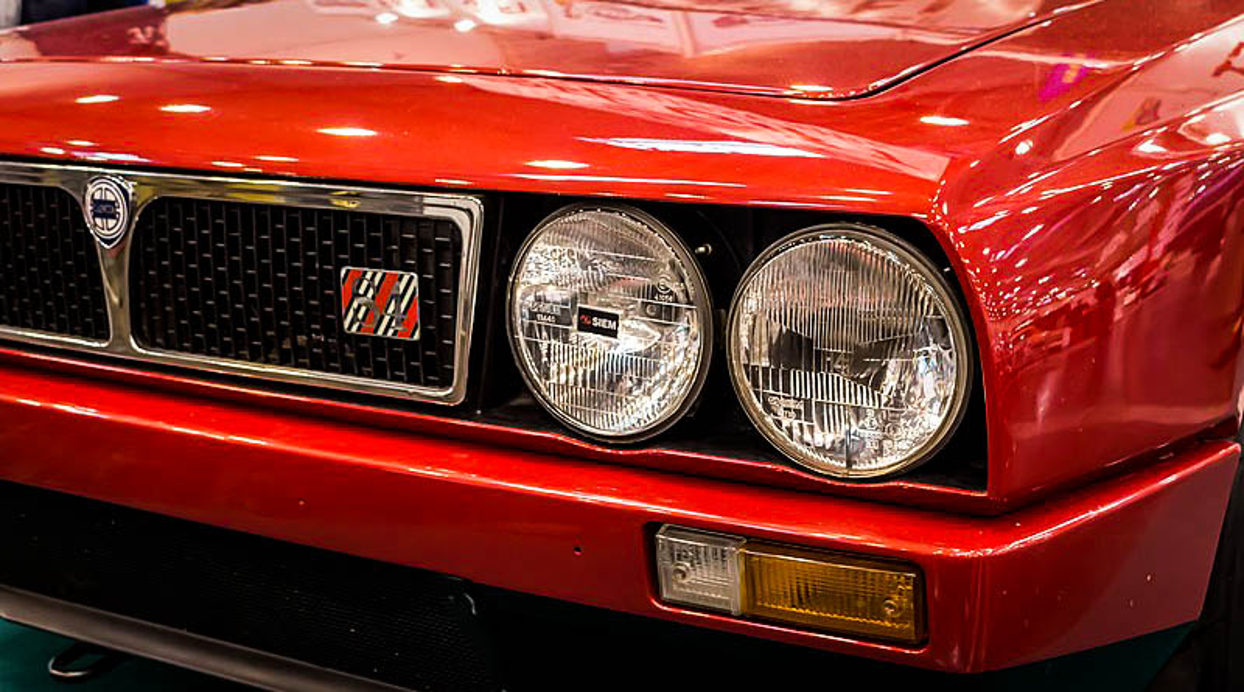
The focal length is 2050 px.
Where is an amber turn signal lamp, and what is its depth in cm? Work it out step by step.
Pixel: (790, 585)
Edge pixels: (656, 560), (921, 610)
Span in pixels = √((921 − 656)² + (610 − 560)²) = 270 px
True span ≈ 15.4 cm
Depth = focal length × true span ÷ span in pixels = 2050 × 15.4 ÷ 270 = 116.9 cm
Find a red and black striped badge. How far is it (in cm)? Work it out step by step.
Pixel: (380, 304)
Edge pixels: (341, 288), (417, 318)
Span in pixels = √((417 − 341)² + (318 − 288)²) = 82 px
True span ≈ 5.3 cm
Depth = focal length × true span ÷ span in pixels = 2050 × 5.3 ÷ 82 = 132.5 cm
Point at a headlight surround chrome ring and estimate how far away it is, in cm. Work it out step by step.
Pixel: (838, 363)
Edge pixels: (826, 226), (866, 478)
Span in pixels = √((866 − 826)² + (478 − 226)²) = 255 px
True span ≈ 14.6 cm
Depth = focal length × true span ÷ span in pixels = 2050 × 14.6 ÷ 255 = 117.4 cm
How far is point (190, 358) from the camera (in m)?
1.417
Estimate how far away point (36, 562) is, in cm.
153.2
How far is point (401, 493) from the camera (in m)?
1.276
